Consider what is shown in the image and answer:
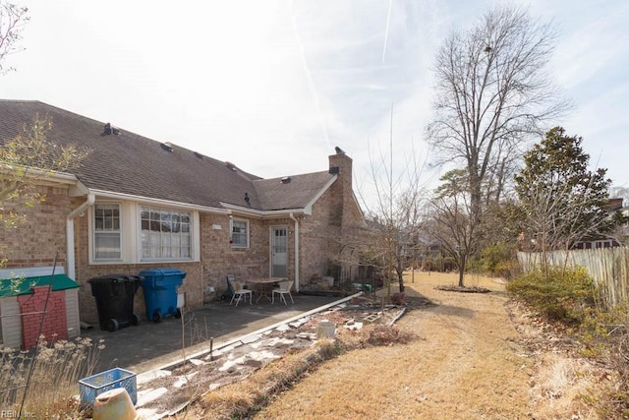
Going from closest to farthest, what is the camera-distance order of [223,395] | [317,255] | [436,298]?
[223,395]
[436,298]
[317,255]

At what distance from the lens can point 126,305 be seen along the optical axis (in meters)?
7.63

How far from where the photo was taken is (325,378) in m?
4.88

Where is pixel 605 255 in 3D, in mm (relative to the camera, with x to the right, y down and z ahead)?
(6839, 1061, 7500)

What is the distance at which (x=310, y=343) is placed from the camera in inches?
254

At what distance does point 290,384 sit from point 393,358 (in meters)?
2.10

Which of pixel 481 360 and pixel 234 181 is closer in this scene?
pixel 481 360

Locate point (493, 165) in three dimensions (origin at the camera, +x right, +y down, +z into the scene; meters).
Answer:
(13.24, -3.27, 23.59)

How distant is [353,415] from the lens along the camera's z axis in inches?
151

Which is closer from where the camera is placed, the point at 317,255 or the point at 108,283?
the point at 108,283

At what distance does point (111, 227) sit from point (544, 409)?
9623mm

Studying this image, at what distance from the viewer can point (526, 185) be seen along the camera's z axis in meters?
15.2

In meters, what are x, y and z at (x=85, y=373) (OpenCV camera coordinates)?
(-3.46, 2.46, 4.81)

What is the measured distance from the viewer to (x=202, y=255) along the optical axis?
11.0 m

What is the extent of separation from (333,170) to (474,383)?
42.9 ft

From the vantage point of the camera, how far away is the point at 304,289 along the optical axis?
13820 mm

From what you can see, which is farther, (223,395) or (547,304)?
(547,304)

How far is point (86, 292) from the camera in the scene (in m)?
7.90

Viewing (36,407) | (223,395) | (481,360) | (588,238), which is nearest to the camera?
(36,407)

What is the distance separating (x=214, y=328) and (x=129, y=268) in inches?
116

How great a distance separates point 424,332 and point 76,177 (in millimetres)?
8803

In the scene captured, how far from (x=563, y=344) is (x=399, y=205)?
6.09 meters

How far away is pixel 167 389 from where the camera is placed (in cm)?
438
